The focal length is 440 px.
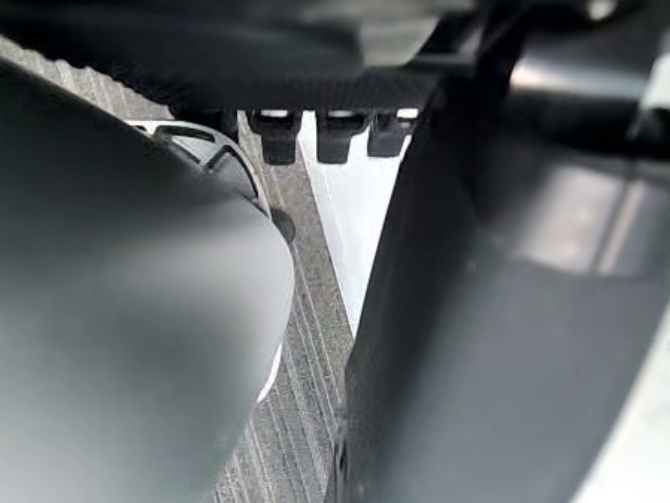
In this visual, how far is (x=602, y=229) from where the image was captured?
0.041 m

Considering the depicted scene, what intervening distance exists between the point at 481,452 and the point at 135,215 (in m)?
0.064

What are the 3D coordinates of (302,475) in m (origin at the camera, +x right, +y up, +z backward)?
(-0.049, -0.342, -0.677)

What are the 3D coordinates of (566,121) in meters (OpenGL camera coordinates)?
(0.022, 0.012, -0.044)

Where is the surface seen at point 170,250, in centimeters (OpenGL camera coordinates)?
(-3.0, 0.0, -8.1)

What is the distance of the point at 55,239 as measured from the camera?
0.060 metres

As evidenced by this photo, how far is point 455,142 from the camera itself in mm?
50

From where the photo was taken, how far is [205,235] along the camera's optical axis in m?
0.092

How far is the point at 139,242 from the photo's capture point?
0.074m

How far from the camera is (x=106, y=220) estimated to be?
6.9 centimetres

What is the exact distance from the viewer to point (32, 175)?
0.060 metres

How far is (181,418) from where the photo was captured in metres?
0.070

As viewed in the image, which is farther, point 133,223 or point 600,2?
point 133,223

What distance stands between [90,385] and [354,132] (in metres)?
0.081

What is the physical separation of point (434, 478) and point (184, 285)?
0.169 ft

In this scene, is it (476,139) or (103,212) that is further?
(103,212)

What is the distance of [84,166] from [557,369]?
7.2 cm

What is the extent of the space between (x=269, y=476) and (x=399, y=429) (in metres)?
0.696

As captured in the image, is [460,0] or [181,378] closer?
[460,0]

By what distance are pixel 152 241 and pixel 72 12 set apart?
0.124 feet

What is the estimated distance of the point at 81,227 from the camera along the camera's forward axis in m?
0.064
